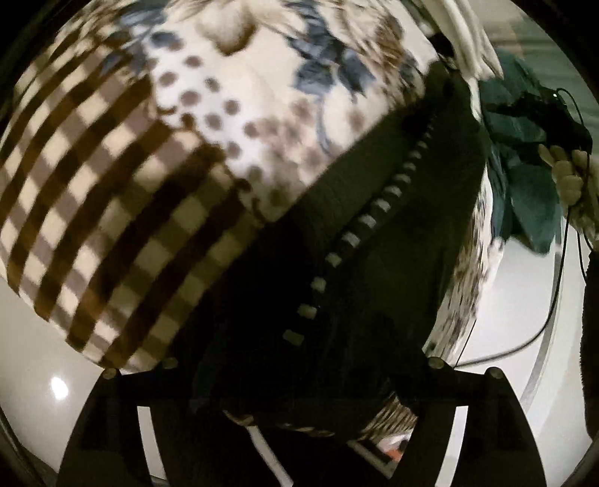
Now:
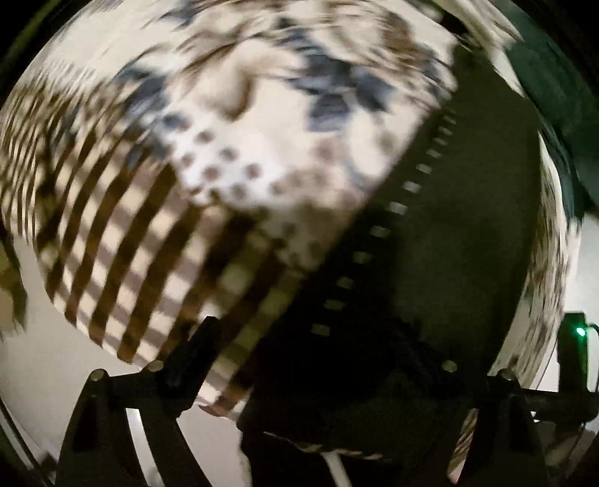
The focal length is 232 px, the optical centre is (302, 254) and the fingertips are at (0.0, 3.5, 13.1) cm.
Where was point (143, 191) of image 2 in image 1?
[108, 100]
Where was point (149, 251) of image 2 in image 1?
[94, 170]
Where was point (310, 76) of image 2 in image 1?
[306, 41]
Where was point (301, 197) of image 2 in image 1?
[272, 144]
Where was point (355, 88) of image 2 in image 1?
[342, 66]
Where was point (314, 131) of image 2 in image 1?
[297, 89]
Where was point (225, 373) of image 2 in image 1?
[163, 335]
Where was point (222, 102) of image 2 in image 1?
[220, 36]
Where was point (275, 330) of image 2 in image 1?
[220, 285]
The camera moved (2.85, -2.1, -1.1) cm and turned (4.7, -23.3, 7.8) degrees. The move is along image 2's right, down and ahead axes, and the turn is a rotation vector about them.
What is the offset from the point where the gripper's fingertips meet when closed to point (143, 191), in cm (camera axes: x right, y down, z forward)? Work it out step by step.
Match in image 1: (108, 100)
Lens distortion: too large to triangulate
Depth: about 12.5 cm
Right of the camera: about -10.7 cm
Down from the camera: about -4.2 cm
From the fingertips = (right, down, depth) - fingertips = (-10.7, -4.2, 12.5) - (0.0, 3.5, 13.1) = (-10.7, -7.7, -0.6) cm
Would closing now pinch that exact spot? no
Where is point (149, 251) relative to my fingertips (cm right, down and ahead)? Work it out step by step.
Match in image 1: (94, 170)
Lens distortion: too large to triangulate
Depth: about 12.8 cm
Right of the camera: about -10.1 cm
Down from the camera: about -0.2 cm
From the fingertips = (right, down, depth) - fingertips = (-10.1, -0.2, 12.8) - (0.0, 3.5, 13.1) = (-10.1, -3.7, -0.3) cm
Would closing now pinch that exact spot? no
